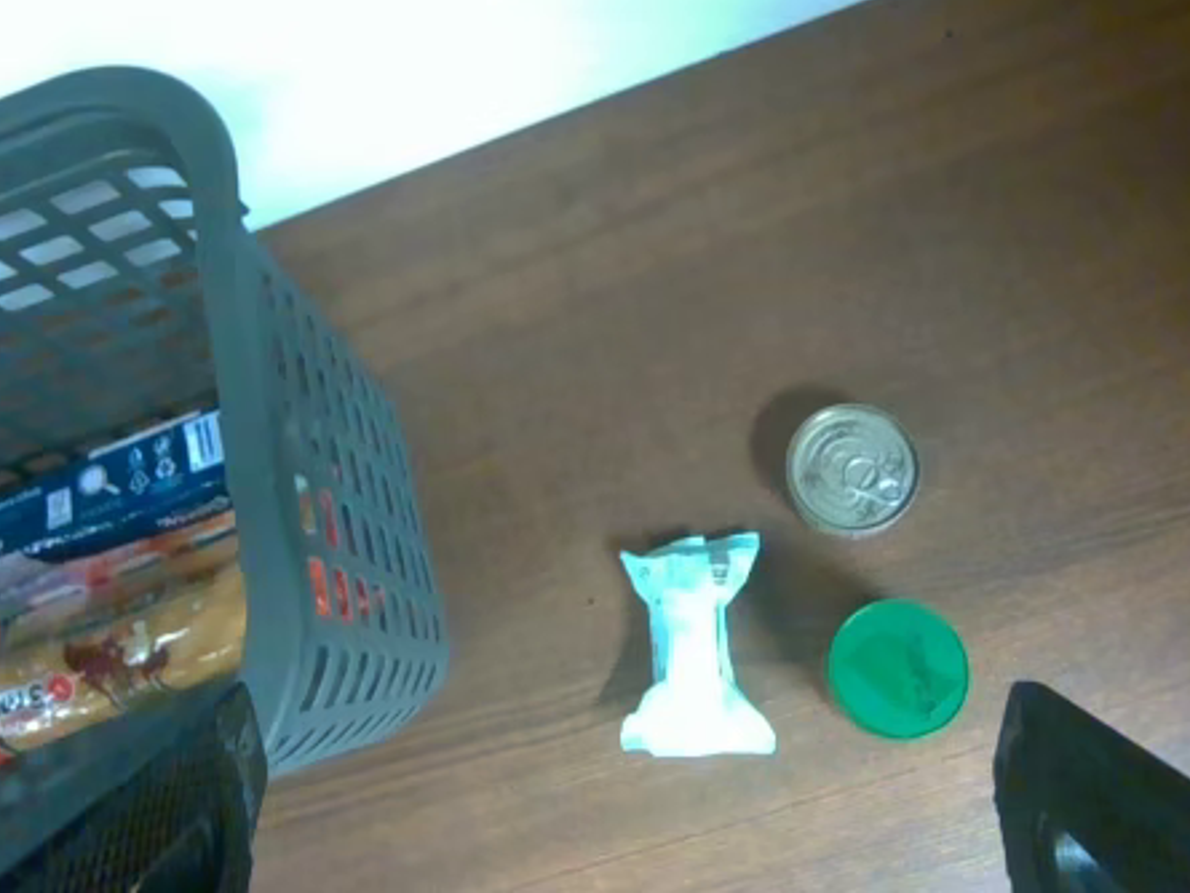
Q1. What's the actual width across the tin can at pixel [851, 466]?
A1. Approximately 74 mm.

